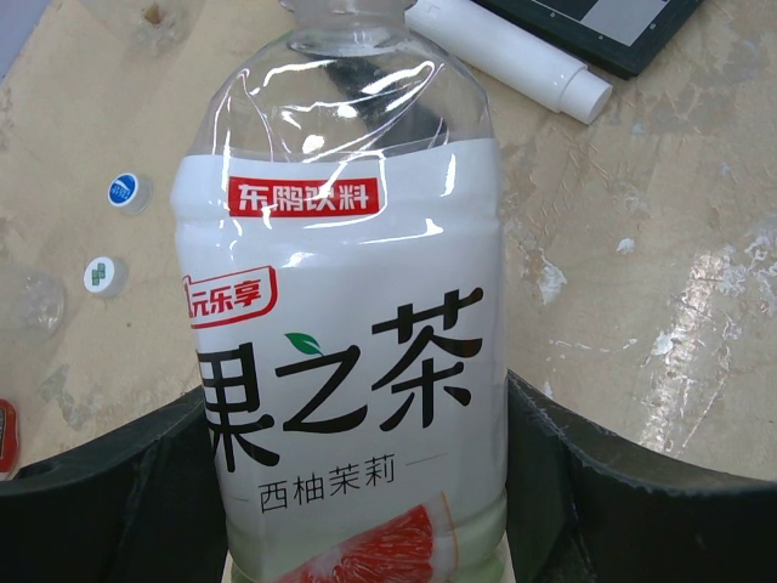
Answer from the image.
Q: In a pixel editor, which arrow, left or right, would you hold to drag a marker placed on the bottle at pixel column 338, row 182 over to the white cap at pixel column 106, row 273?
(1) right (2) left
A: 2
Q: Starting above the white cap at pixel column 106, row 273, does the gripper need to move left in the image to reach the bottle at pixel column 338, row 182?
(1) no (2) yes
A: 1
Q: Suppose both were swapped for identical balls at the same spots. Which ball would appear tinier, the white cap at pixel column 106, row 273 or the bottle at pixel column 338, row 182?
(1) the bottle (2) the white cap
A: 2
